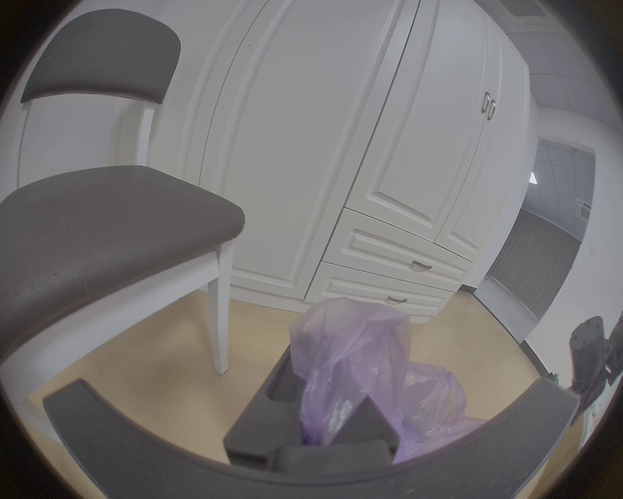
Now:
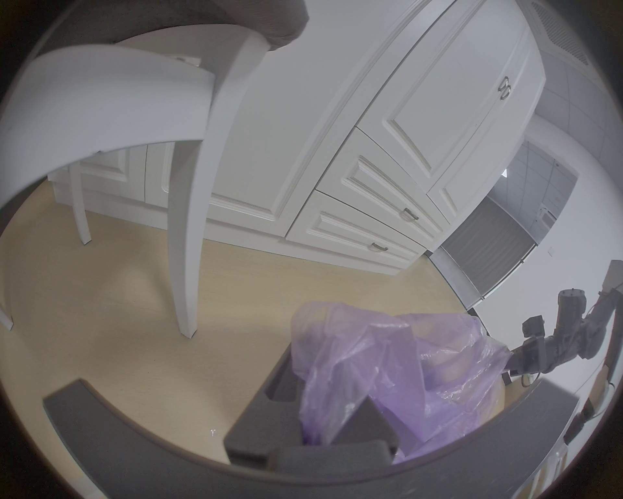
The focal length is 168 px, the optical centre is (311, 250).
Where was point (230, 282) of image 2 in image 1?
[257, 336]
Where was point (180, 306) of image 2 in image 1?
[215, 350]
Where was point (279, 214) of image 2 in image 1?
[296, 282]
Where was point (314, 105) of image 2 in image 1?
[306, 199]
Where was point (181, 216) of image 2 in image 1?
[214, 305]
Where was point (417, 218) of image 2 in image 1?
[430, 267]
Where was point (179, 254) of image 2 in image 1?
[214, 322]
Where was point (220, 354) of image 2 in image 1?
[242, 389]
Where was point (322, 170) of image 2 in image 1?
[323, 246]
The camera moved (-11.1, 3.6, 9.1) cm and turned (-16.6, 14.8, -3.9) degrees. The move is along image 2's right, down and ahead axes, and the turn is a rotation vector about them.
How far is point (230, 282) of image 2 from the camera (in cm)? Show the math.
Match in image 1: (257, 336)
Lens distortion: too large to triangulate
Depth ≈ 40.5 cm
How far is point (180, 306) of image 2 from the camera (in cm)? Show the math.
Match in image 1: (215, 350)
Lens distortion: too large to triangulate
Depth ≈ 19.2 cm
